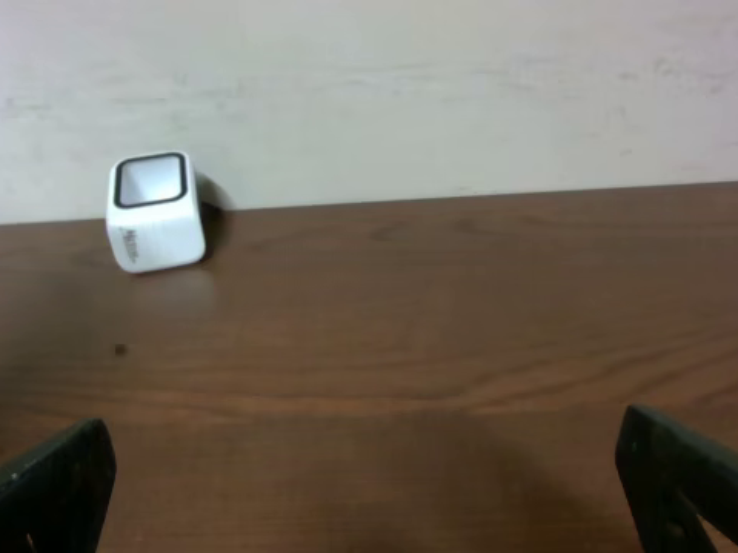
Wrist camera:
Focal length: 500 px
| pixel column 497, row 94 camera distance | 528 millimeters. |
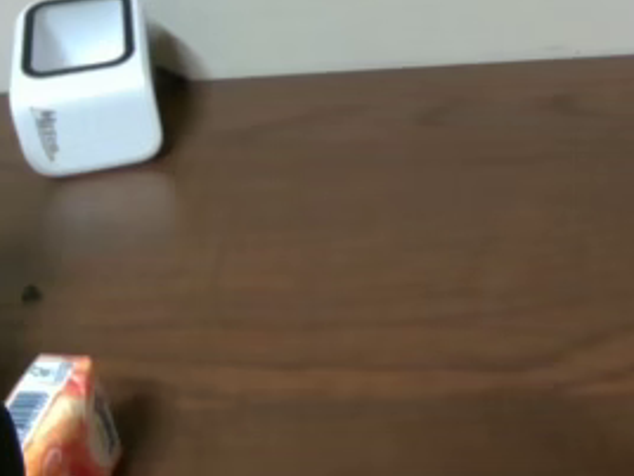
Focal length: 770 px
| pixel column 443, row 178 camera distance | 448 millimeters. |
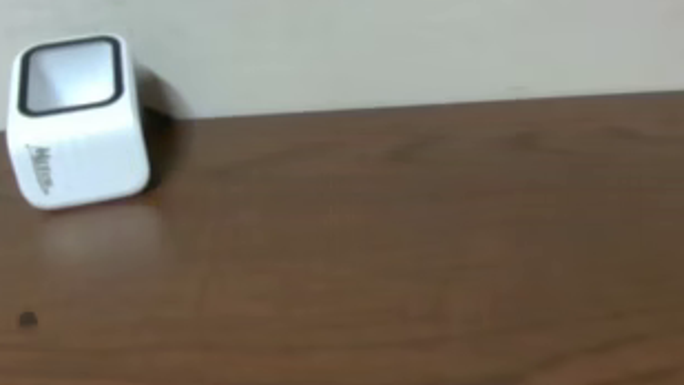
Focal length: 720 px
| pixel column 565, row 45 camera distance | 560 millimeters. |
